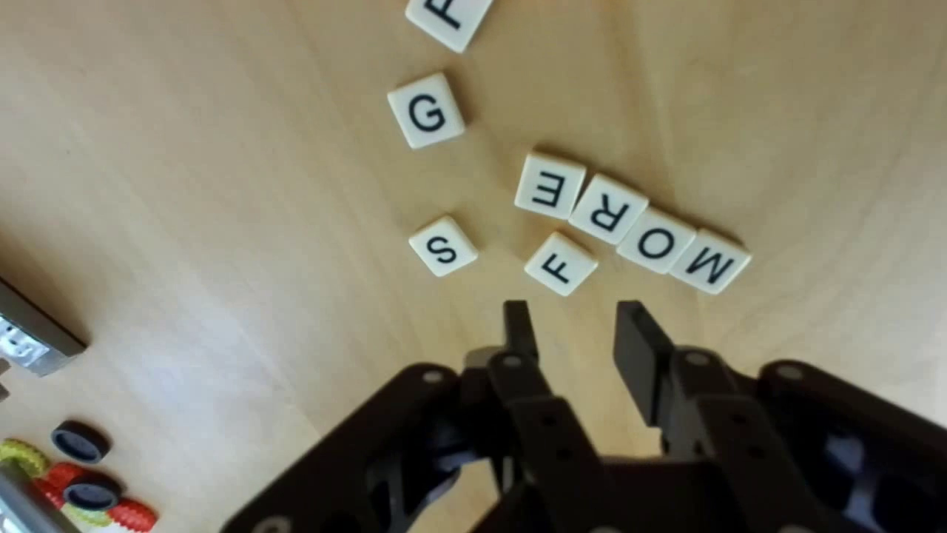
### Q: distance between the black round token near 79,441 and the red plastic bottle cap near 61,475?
5.2 cm

